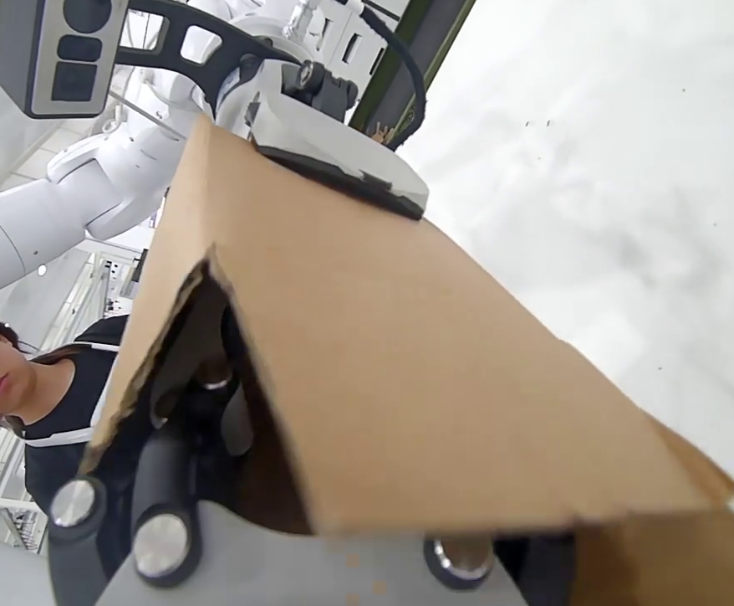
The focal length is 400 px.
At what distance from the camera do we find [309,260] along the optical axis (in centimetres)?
8.2

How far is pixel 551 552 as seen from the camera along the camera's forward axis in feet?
0.232

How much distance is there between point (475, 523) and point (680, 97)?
274 millimetres

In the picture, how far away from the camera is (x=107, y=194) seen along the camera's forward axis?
0.386 metres

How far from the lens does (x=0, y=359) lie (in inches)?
22.97

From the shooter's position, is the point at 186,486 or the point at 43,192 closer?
the point at 186,486

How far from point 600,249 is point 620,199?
0.032m

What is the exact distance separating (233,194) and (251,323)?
0.127 feet

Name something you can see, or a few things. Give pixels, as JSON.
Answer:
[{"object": "carton", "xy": [413, 364]}]

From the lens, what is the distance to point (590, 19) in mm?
286

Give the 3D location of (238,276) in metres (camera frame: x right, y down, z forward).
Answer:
(-0.023, -0.004, 0.067)

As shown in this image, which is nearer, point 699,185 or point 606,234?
point 699,185

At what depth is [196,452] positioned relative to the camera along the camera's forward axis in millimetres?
70

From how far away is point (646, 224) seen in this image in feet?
0.762

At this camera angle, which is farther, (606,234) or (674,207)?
(606,234)

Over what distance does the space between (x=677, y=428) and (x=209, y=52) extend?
0.308 metres

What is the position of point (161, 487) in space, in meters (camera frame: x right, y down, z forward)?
(-0.034, 0.030, 0.063)

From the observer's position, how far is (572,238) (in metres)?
0.277
